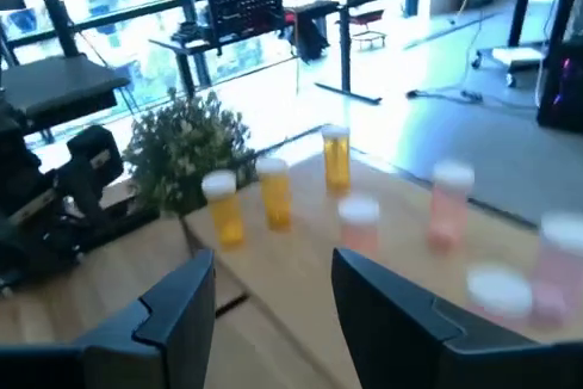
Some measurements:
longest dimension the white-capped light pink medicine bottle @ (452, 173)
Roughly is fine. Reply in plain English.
I make the white-capped light pink medicine bottle @ (452, 173) about 7 cm.

